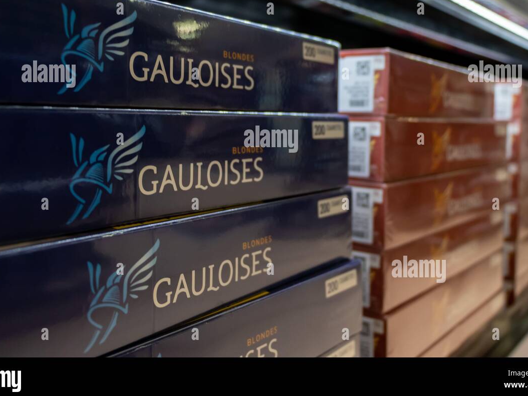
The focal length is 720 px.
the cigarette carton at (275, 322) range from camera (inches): 17
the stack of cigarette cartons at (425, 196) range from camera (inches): 23
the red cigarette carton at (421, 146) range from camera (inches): 22
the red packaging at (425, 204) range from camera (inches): 23
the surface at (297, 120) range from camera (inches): 17
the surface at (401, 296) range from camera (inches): 22
